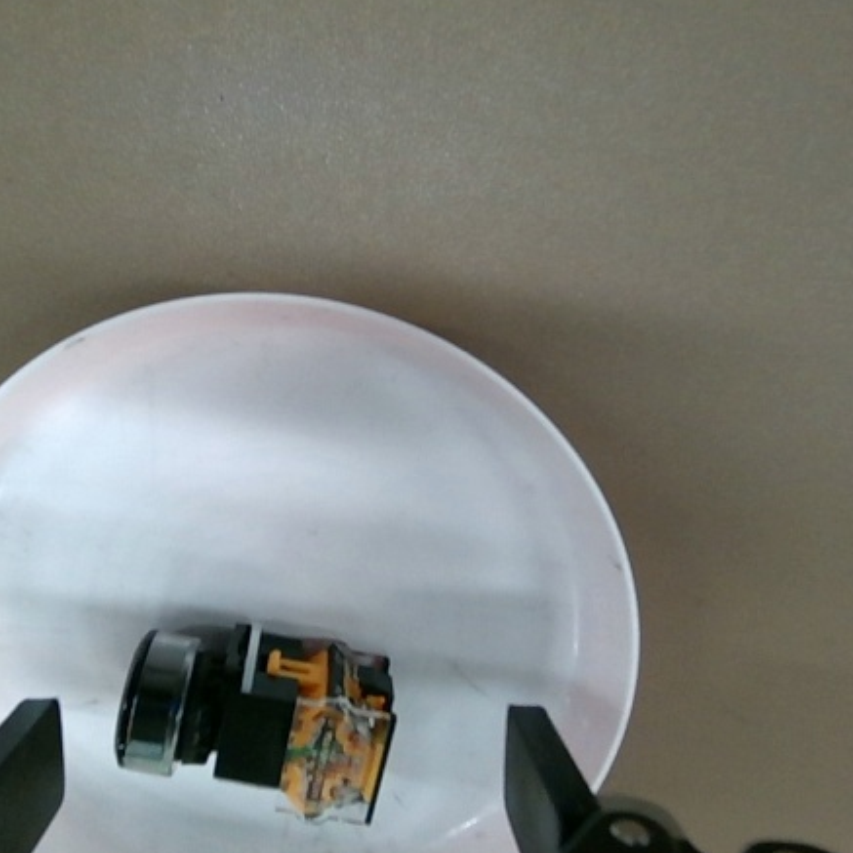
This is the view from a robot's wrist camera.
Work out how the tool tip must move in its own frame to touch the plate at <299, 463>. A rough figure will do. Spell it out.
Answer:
Zero centimetres right, five centimetres up and four centimetres forward
